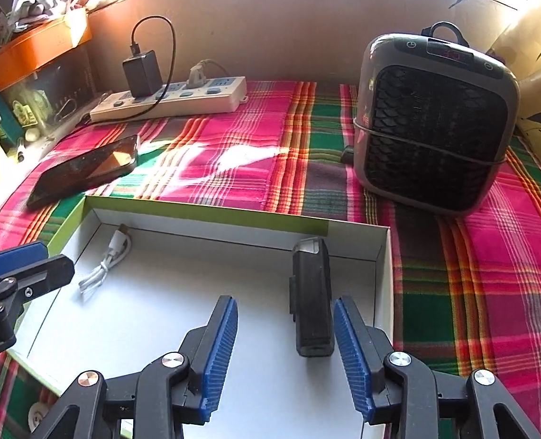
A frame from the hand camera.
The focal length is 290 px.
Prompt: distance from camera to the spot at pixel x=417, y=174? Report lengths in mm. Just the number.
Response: 191

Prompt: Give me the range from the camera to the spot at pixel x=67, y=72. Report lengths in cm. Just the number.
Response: 42.5

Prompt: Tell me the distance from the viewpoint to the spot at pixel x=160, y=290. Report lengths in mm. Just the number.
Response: 187

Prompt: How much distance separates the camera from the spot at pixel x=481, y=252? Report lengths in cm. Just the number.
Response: 18.5

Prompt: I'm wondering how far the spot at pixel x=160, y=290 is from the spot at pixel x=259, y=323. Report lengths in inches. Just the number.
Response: 2.9

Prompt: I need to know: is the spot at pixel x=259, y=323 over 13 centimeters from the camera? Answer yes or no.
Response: Yes.

